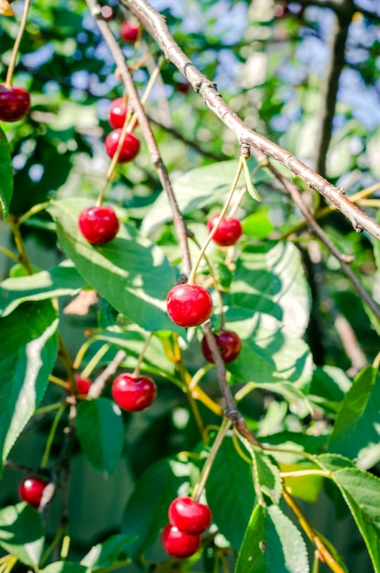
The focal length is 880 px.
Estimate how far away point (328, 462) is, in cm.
37.6
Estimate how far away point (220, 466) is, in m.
0.433
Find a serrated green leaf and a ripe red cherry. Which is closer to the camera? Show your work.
Serrated green leaf: pixel (120, 268), depth ≈ 40.0 cm
Ripe red cherry: pixel (189, 305), depth ≈ 31.9 cm
Compare the depths: 31.9 < 40.0
Closer: ripe red cherry
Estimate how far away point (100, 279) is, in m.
0.389
